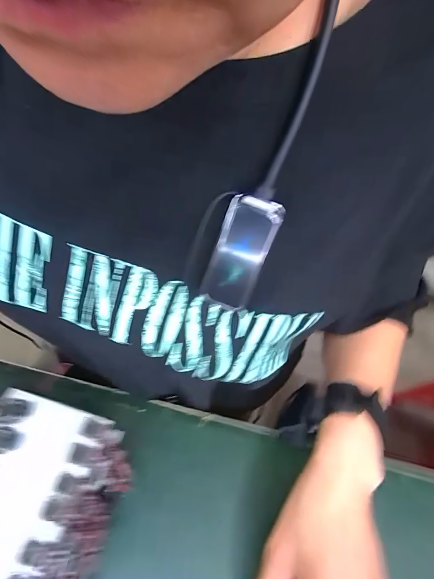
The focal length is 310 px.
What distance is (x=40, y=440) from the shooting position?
21.5 cm

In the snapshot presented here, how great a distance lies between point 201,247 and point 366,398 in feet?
0.676

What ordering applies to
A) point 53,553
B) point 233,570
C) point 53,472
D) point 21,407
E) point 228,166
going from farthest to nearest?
point 233,570 > point 21,407 > point 53,472 > point 53,553 > point 228,166

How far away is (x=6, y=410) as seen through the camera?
224mm

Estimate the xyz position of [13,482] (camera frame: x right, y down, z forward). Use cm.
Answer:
(-13.4, 12.7, 20.0)

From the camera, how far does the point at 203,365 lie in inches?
8.15

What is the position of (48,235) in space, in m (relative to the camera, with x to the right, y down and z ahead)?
(-0.101, -0.032, 0.183)

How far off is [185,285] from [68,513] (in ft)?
0.532

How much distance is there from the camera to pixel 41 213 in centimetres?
17.6

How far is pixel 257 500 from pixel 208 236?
0.849ft

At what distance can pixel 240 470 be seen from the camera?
1.013ft

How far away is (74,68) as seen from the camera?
0.235ft

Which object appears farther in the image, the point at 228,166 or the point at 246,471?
the point at 246,471

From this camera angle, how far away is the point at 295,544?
21.2 cm

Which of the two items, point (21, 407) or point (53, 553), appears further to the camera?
point (21, 407)

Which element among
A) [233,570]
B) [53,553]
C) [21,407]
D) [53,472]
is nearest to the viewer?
[53,553]

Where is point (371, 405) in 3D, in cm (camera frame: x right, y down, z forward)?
(13.2, 9.9, 26.0)

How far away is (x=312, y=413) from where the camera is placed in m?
0.291

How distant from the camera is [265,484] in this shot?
0.290 metres

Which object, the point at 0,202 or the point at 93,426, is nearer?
the point at 0,202

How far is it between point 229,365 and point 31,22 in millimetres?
187

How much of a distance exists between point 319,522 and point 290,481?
0.066 meters
